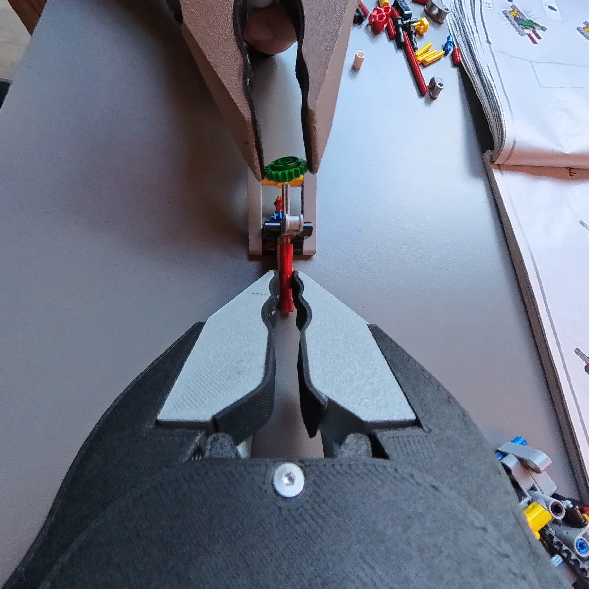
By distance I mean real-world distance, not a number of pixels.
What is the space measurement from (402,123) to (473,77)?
3.12 inches

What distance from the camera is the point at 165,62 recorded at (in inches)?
7.38

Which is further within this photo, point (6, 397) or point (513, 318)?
point (513, 318)

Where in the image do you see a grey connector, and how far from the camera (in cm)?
(293, 223), 13.4 cm

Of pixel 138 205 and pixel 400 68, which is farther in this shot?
pixel 400 68

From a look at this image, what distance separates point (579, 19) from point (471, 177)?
0.245 metres

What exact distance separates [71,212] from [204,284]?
0.284 feet

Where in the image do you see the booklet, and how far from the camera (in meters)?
[551,87], 0.226 meters

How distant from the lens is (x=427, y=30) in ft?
0.803

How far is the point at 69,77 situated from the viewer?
171 millimetres

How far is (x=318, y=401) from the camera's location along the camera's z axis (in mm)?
69

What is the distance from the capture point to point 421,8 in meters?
0.252

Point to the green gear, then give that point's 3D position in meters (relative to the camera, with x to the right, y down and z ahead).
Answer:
(285, 167), at (-0.005, -0.062, 0.129)

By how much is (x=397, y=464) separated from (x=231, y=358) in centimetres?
5.1

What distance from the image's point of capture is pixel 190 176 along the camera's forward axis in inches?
6.55

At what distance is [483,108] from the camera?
0.226 meters

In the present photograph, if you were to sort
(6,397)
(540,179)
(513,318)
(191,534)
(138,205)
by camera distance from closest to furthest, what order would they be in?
(191,534), (6,397), (138,205), (513,318), (540,179)

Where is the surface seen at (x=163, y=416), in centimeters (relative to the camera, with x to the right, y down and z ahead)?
(-3.3, 3.0, 6.3)

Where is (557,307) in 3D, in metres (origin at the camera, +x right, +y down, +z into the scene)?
(0.171, 0.009, 0.177)

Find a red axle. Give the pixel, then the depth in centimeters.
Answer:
(285,267), 14.0 centimeters

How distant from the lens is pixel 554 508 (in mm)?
124
